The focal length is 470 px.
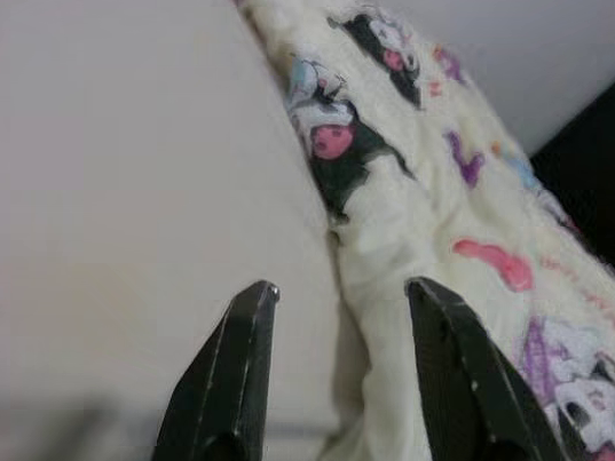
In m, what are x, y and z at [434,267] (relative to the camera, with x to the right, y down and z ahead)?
(0.086, 0.025, 0.323)

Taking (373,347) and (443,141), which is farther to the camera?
(443,141)

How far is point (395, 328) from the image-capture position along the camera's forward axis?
0.266 meters

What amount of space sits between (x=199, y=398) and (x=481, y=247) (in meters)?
0.351

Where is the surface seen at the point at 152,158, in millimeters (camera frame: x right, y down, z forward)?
(-102, -47, 315)

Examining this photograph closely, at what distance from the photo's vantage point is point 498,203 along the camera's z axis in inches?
22.50

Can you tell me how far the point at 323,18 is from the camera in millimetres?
643

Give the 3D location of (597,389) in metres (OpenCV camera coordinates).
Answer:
(0.239, 0.132, 0.389)

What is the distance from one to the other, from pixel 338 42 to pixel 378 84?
0.258 feet

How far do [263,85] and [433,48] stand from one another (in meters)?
0.562

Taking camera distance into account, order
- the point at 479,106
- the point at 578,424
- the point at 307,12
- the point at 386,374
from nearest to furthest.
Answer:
the point at 386,374, the point at 578,424, the point at 307,12, the point at 479,106

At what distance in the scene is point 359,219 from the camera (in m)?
0.361

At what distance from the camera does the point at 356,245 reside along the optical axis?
13.35 inches

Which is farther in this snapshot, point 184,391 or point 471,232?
point 471,232

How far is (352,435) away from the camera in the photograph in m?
0.243

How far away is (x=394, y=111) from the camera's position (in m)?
0.592

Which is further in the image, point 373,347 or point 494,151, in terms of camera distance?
point 494,151

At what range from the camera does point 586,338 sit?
44.4 centimetres

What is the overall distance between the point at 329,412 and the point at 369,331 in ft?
0.173

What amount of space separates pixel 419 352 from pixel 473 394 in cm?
2.8

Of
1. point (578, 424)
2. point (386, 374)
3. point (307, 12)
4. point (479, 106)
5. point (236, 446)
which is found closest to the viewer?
point (236, 446)

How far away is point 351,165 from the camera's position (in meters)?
0.427

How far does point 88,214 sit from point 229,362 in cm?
20.2
